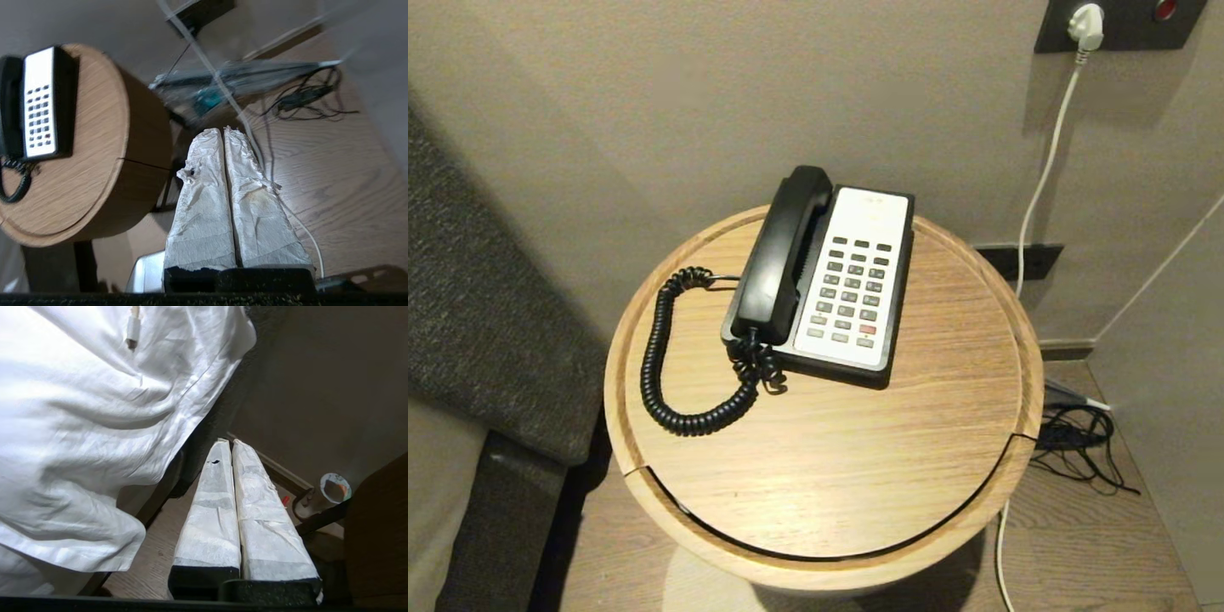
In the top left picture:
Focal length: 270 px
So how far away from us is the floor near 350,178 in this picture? It's 0.815 m away.
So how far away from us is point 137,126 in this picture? It's 0.472 m away.
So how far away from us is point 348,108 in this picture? It's 0.836 m away.
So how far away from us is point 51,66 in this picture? It's 0.481 m away.
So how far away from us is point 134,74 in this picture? It's 0.859 m away.
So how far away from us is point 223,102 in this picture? It's 0.906 m away.
